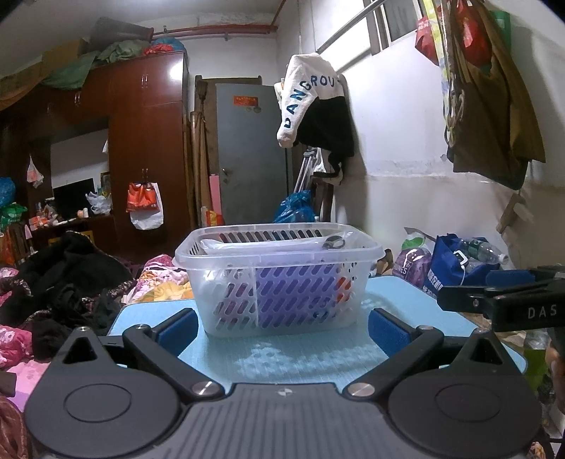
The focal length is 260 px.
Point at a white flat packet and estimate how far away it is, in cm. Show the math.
Location: (261, 244)
Edges: (202, 248), (346, 240)
Size in pixels = √((346 − 202)² + (248 − 240)²) = 144 px
Actual size ≈ 21.3 cm
Depth = focal length × actual size / size in pixels = 260 × 21.3 / 144 = 38.5 cm
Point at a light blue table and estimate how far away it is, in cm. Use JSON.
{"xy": [318, 357], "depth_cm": 31.3}
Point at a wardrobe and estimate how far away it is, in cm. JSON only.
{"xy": [148, 148], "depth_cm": 204.3}
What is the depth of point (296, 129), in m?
1.238
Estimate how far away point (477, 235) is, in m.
0.717
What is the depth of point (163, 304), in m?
0.442
